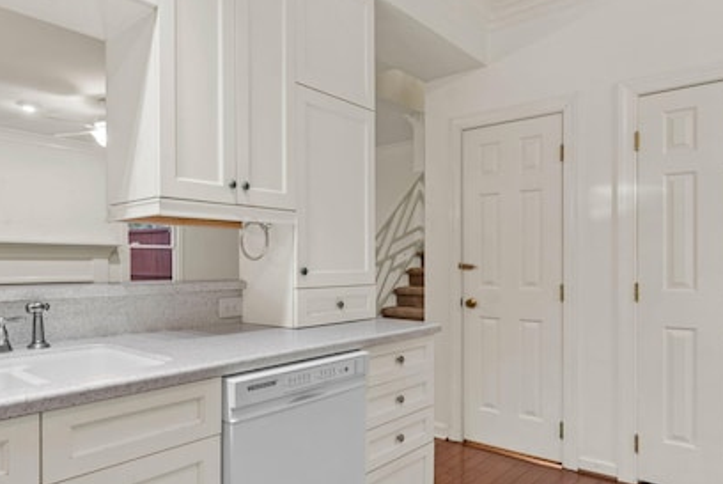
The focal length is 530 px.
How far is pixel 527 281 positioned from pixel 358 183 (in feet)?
4.67

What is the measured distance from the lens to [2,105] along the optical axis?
66.6 inches

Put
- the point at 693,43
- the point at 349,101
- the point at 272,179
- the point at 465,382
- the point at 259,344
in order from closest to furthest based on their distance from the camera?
the point at 259,344, the point at 272,179, the point at 349,101, the point at 693,43, the point at 465,382

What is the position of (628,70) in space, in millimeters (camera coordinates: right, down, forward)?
(1383, -901, 3080)

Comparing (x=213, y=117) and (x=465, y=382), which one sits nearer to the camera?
(x=213, y=117)

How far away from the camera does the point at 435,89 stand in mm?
3727

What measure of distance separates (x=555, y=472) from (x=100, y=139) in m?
2.95

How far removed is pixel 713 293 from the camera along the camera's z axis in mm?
2822

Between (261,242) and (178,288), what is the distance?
408 millimetres

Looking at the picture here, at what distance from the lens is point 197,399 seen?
1344 millimetres

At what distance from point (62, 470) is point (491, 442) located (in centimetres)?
290

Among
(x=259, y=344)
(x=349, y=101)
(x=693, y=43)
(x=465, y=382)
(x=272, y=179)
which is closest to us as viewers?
(x=259, y=344)

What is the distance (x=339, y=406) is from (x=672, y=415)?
204cm

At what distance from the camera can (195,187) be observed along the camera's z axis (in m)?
1.75

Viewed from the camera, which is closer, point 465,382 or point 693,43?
point 693,43

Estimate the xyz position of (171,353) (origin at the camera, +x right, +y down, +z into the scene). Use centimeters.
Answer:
(-59, 35, 155)

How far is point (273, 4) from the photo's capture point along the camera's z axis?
2071 millimetres

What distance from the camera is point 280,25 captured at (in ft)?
6.86

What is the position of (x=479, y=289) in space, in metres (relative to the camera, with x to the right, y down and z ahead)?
(0.73, 0.31, 3.50)

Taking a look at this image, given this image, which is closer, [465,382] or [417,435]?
[417,435]

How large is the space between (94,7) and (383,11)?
1.55 m

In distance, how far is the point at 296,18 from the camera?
7.10ft

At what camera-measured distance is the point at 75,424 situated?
107 cm
